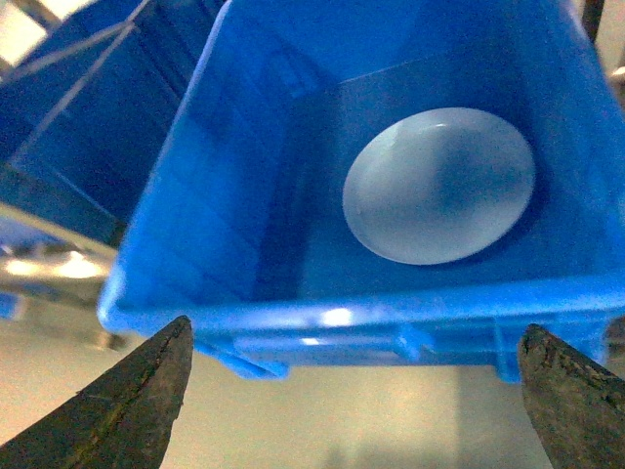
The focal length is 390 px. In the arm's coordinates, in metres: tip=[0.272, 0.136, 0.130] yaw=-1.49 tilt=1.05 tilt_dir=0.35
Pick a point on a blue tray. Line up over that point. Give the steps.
Blue tray: at (239, 243)
Spot straight below the gripper: (468, 405)
Error right in the image ≈ -0.215 m
Error up in the image ≈ 0.170 m
Image right, in the arm's axes = (cos(yaw), sin(yaw)) = (cos(-1.49), sin(-1.49)) = (0.081, -0.997)
Image up, in the arm's axes = (-sin(yaw), cos(yaw)) = (0.997, 0.081)
Move = error right × image right + error up × image up = -0.215 × (0.081, -0.997) + 0.170 × (0.997, 0.081) = (0.152, 0.228) m
New position = tip + move = (0.272, 0.136) + (0.152, 0.228) = (0.424, 0.364) m
Length of the move = √(0.152² + 0.228²) = 0.274 m
Lined up to begin with (within 0.02 m)? 0.274 ≥ 0.02, so no
